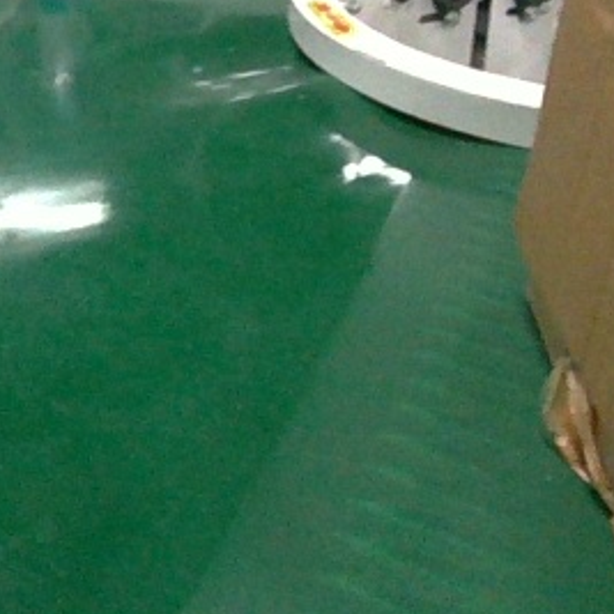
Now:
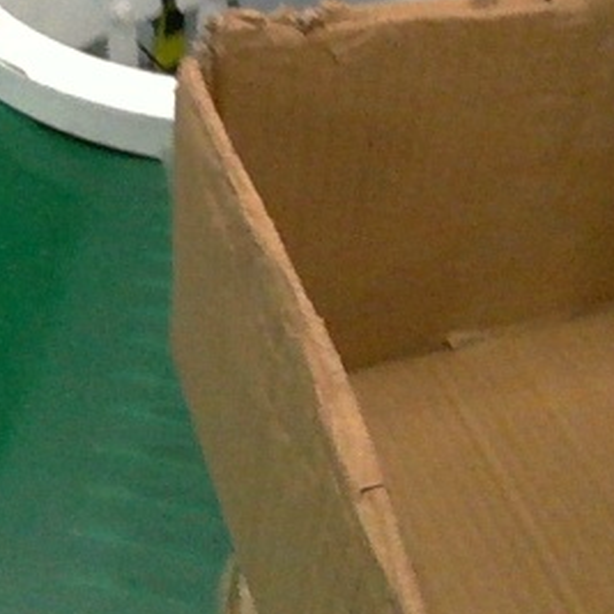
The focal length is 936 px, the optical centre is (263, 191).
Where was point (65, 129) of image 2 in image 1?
[408, 111]
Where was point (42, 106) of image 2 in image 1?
[393, 90]
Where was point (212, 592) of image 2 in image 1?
[535, 409]
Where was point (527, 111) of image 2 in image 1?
out of view
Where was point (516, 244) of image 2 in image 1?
out of view
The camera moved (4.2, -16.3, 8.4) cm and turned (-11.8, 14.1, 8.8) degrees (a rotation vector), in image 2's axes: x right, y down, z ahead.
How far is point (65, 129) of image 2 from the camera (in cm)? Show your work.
Same point in image 1: (408, 111)
Lens distortion: small
Without the rotation = (408, 111) rotated by (11.8, -14.1, -8.8) degrees = (148, -93)
Parallax in y = -93 - 129 = -222 px
Pixels from centre = -93 - 191 = -284 px
Depth = (focal length * move down - pixels from centre * move ahead) / parallax = (936 * (-16.3) - (-284) * 8.4) / (-222) = (-15256.8 - (-2385.6)) / (-222) = -12871.2 / (-222) = 58.0 cm
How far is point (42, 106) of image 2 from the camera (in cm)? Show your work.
Same point in image 1: (393, 90)
Lens distortion: small
Without the rotation = (393, 90) rotated by (11.8, -14.1, -8.8) degrees = (129, -114)
Parallax in y = -114 - 106 = -220 px
Pixels from centre = -114 - 191 = -305 px
Depth = (focal length * move down - pixels from centre * move ahead) / parallax = (936 * (-16.3) - (-305) * 8.4) / (-220) = (-15256.8 - (-2562)) / (-220) = -12694.8 / (-220) = 57.7 cm
